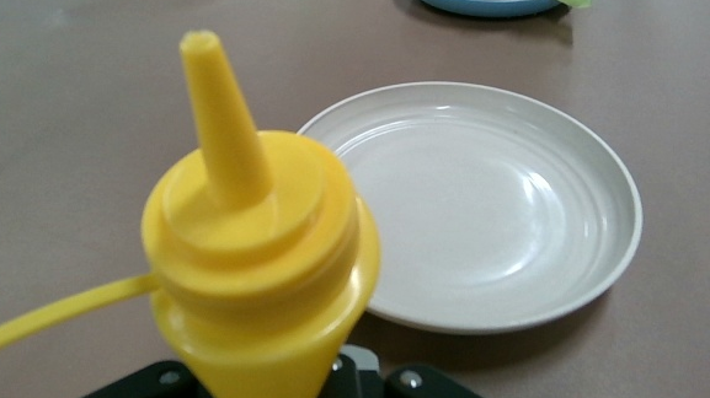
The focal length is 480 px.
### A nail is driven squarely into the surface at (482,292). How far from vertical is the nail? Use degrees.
17

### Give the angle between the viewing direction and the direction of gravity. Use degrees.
45

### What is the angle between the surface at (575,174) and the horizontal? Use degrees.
22

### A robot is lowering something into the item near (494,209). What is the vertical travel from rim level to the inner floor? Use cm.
2.4

